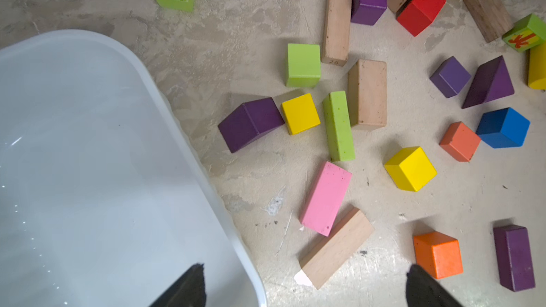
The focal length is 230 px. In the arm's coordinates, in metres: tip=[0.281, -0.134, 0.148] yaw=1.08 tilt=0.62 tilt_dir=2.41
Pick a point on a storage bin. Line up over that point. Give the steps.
Storage bin: at (93, 157)
Spot straight below the gripper: (284, 218)
Error right in the picture ≈ -0.160 m
Error up in the picture ≈ 0.053 m
Picture right, in the arm's axes = (cos(yaw), sin(yaw)) = (cos(1.08), sin(1.08)) = (0.471, 0.882)
Picture up, in the arm's axes = (-sin(yaw), cos(yaw)) = (-0.882, 0.471)
Move = error right · picture right + error up · picture up = -0.160 · (0.471, 0.882) + 0.053 · (-0.882, 0.471) = (-0.122, -0.116) m
Target = tip + move = (0.281, -0.134) + (-0.122, -0.116) = (0.159, -0.250) m
Length of the move = √((-0.122)² + (-0.116)²) = 0.168 m
Lined up already (within 0.02 m)? 0.168 ≥ 0.02, so no
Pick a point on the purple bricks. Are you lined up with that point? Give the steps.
Purple bricks: at (250, 122)
Spot straight below the gripper: (284, 218)
Error right in the picture ≈ -0.031 m
Error up in the picture ≈ 0.080 m
Picture right, in the arm's axes = (cos(yaw), sin(yaw)) = (cos(1.08), sin(1.08)) = (0.471, 0.882)
Picture up, in the arm's axes = (-sin(yaw), cos(yaw)) = (-0.882, 0.471)
Move = error right · picture right + error up · picture up = -0.031 · (0.471, 0.882) + 0.080 · (-0.882, 0.471) = (-0.085, 0.010) m
Target = tip + move = (0.281, -0.134) + (-0.085, 0.010) = (0.196, -0.124) m
Length of the move = √((-0.085)² + 0.010²) = 0.086 m
Lined up (within 0.02 m)? 0.086 ≥ 0.02, so no
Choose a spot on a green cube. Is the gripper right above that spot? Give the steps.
Green cube: at (526, 33)
Spot straight below the gripper: (284, 218)
Error right in the picture ≈ 0.269 m
Error up in the picture ≈ 0.186 m
Picture right, in the arm's axes = (cos(yaw), sin(yaw)) = (cos(1.08), sin(1.08)) = (0.471, 0.882)
Picture up, in the arm's axes = (-sin(yaw), cos(yaw)) = (-0.882, 0.471)
Move = error right · picture right + error up · picture up = 0.269 · (0.471, 0.882) + 0.186 · (-0.882, 0.471) = (-0.037, 0.325) m
Target = tip + move = (0.281, -0.134) + (-0.037, 0.325) = (0.244, 0.191) m
Length of the move = √((-0.037)² + 0.325²) = 0.327 m
Lined up (within 0.02 m)? 0.327 ≥ 0.02, so no
